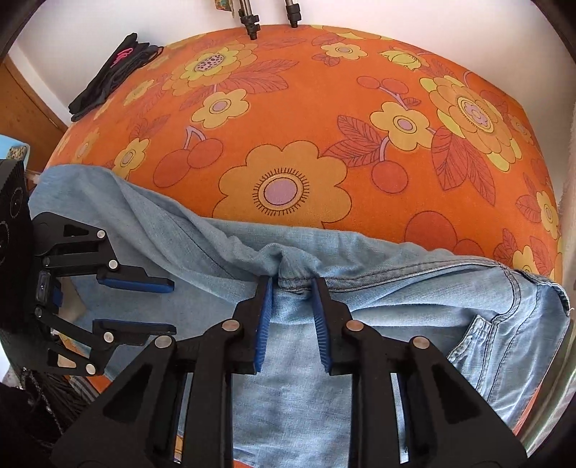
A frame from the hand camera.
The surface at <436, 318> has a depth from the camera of 11.1 centimetres.
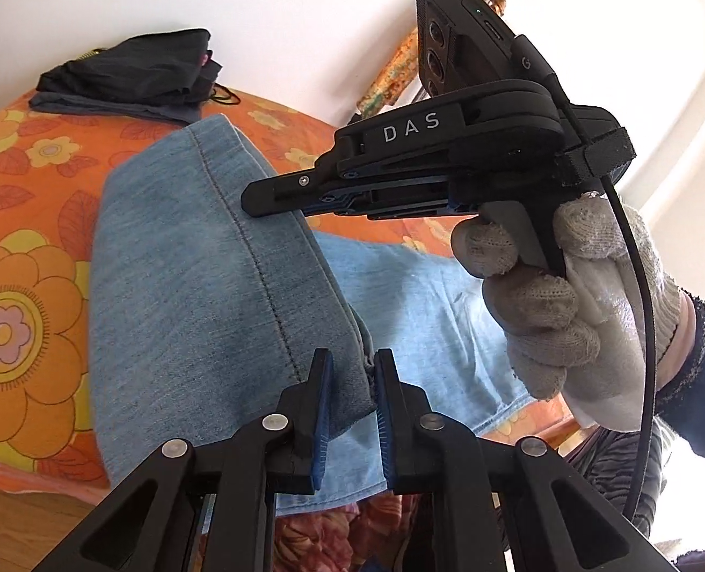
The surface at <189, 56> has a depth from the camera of 33.7 centimetres.
